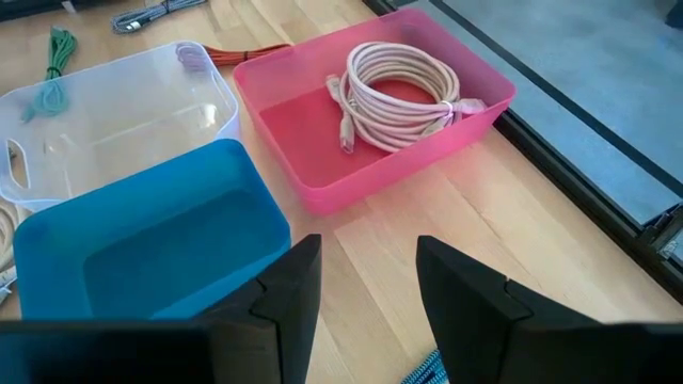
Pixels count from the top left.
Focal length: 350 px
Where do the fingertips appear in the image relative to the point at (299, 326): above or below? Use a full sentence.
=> The fingertips appear above the point at (299, 326) in the image.
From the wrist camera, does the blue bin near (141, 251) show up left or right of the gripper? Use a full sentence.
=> Horizontally, the blue bin near (141, 251) is offset from the gripper to the left.
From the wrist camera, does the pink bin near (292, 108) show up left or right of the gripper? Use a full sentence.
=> Horizontally, the pink bin near (292, 108) is offset from the gripper to the left.
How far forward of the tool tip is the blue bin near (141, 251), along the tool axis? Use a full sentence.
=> Ignoring sideways offset, the blue bin near (141, 251) is ahead of the fingertips along the gripper's axis by 18.9 centimetres.
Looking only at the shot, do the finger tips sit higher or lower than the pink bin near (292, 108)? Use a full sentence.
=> In the shot, the finger tips appear lower than the pink bin near (292, 108).
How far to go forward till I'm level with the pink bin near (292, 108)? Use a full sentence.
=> In the pointing direction, the distance still to close between the jaws and the pink bin near (292, 108) is 34.2 centimetres.
